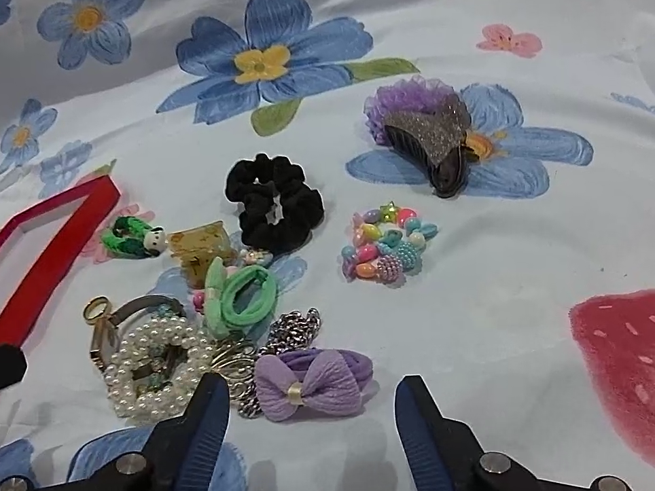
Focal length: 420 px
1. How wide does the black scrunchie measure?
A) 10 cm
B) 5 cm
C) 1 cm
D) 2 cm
B) 5 cm
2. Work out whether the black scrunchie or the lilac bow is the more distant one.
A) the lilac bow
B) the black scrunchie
B) the black scrunchie
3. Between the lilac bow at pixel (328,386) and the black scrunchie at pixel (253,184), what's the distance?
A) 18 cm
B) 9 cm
A) 18 cm
